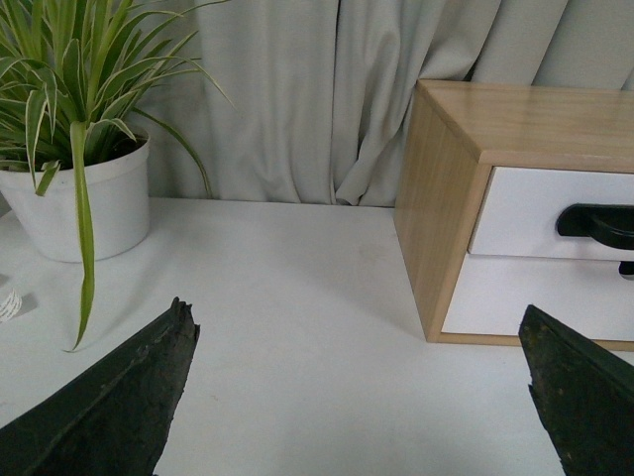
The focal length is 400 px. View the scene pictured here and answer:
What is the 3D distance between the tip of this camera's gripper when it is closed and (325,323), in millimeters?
329

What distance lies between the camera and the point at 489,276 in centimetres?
34.9

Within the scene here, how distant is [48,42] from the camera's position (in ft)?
1.32

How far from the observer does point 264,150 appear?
59.4 cm

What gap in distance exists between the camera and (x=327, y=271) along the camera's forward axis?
50.1 centimetres

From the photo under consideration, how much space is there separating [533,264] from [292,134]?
0.37 m

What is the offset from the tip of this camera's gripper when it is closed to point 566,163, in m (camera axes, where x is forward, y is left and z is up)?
(0.188, -0.176, 0.081)

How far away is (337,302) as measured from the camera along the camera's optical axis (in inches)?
17.81

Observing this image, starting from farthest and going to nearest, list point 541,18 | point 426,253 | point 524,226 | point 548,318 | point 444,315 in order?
point 541,18
point 426,253
point 444,315
point 524,226
point 548,318

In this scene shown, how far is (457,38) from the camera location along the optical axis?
0.48m

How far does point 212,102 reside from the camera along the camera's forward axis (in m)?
0.53

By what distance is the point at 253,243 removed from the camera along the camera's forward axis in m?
0.55

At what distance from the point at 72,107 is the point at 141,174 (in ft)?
0.39

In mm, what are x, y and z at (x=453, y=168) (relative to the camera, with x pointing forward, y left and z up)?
(346, -120, 66)

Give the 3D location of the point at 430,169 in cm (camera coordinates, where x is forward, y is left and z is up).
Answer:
(42.2, -12.2, 8.0)

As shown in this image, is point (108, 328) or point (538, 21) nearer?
point (108, 328)

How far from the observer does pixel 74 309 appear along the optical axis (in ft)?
1.37

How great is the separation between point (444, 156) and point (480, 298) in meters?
0.14

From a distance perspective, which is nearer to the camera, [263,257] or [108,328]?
[108,328]

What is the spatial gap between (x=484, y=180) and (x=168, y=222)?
1.448 feet

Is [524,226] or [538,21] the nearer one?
[524,226]

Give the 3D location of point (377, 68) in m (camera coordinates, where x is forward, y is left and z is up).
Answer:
(0.489, -0.076, 0.217)

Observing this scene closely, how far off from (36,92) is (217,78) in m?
0.27

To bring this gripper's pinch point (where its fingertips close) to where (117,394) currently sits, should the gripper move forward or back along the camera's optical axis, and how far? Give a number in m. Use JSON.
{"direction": "back", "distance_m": 0.033}

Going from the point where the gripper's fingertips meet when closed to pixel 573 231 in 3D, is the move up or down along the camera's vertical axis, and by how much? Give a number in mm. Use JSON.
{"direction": "up", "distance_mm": 31}

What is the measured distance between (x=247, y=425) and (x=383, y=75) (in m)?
0.42

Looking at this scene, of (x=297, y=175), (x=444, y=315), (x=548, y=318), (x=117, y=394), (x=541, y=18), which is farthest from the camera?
(x=297, y=175)
